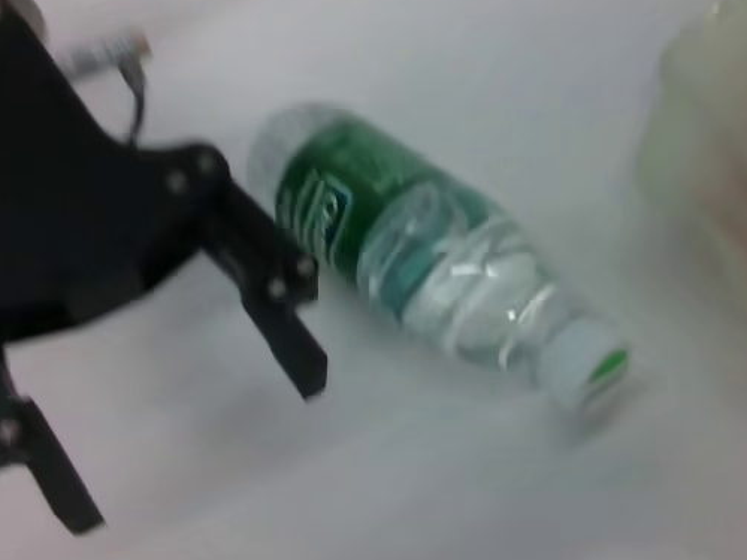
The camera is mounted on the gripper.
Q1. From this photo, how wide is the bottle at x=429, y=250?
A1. The span of the bottle at x=429, y=250 from edge to edge is 56 mm.

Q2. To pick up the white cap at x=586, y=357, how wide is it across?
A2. The white cap at x=586, y=357 is roughly 31 mm across.

